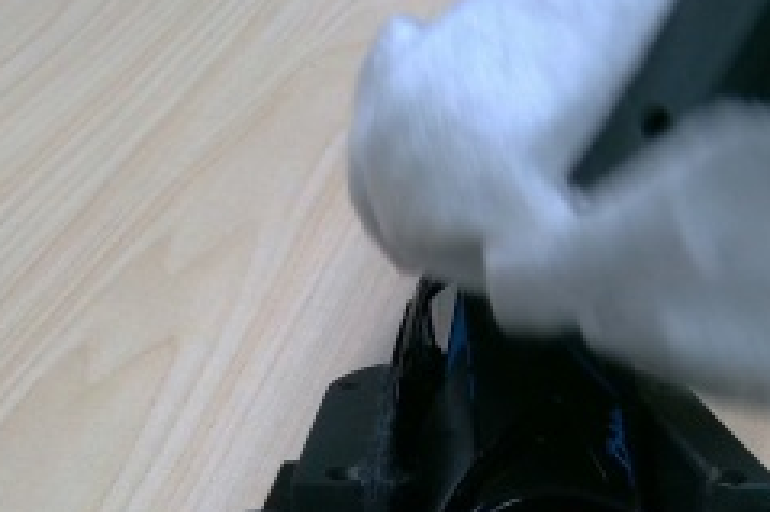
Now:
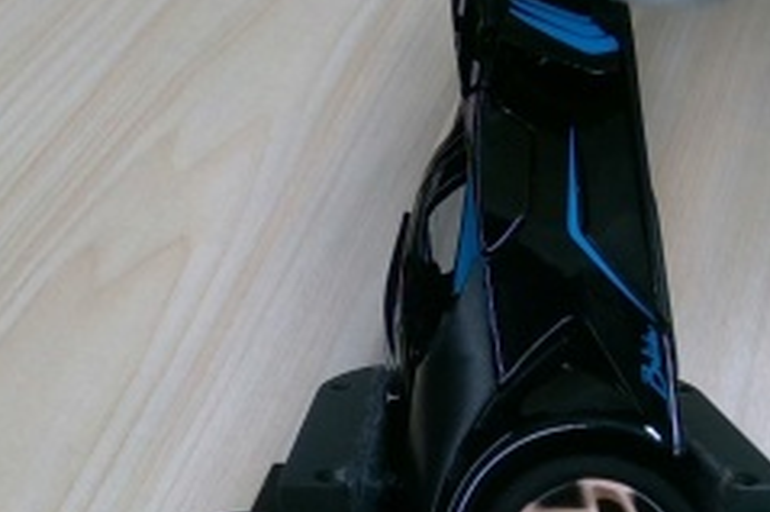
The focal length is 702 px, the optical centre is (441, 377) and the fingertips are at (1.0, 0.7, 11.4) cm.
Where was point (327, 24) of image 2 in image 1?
[313, 137]
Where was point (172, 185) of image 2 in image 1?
[163, 287]
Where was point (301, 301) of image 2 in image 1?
[282, 400]
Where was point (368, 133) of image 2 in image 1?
[350, 240]
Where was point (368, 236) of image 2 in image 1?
[349, 338]
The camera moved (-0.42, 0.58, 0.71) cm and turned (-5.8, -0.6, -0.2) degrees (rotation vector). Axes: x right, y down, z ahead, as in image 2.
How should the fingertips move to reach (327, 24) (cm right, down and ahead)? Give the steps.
Match in image 1: (313, 137)
Lens distortion: small
Without the rotation = (313, 137) rotated by (5.8, 0.6, 0.2) degrees = (316, 55)
Shift in y = 55 - 24 = 31 px
Pixels from centre = 55 - 377 = -322 px
Depth = (focal length * move down - pixels from centre * move ahead) / shift = (702 * 0.58 - (-322) * 0.71) / 31 = (407.16 - (-228.62)) / 31 = 635.78 / 31 = 20.5 cm
Right of the camera = (x - centre x) * depth / focal length = (327 - 441) * 20.5 / 702 = -3.3 cm
Down from the camera = (y - centre y) * depth / focal length = (24 - 377) * 20.5 / 702 = -10.3 cm
Offset = (right, down, depth) - fingertips = (-3.3, -10.3, 20.5) - (1.0, 0.7, 11.4) = (-4.3, -11.0, 9.1) cm
Between the fingers? no
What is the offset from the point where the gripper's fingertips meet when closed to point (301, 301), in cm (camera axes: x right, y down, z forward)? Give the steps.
Match in image 1: (282, 400)
Lens distortion: small
Without the rotation = (282, 400) rotated by (5.8, 0.6, 0.2) degrees = (289, 328)
Shift in y = 328 - 301 = 27 px
Pixels from centre = 328 - 377 = -49 px
Depth = (focal length * move down - pixels from centre * move ahead) / shift = (702 * 0.58 - (-49) * 0.71) / 27 = (407.16 - (-34.79)) / 27 = 441.95 / 27 = 16.4 cm
Right of the camera = (x - centre x) * depth / focal length = (301 - 441) * 16.4 / 702 = -3.3 cm
Down from the camera = (y - centre y) * depth / focal length = (301 - 377) * 16.4 / 702 = -1.8 cm
Offset = (right, down, depth) - fingertips = (-3.3, -1.8, 16.4) - (1.0, 0.7, 11.4) = (-4.3, -2.5, 5.0) cm
Between the fingers? no
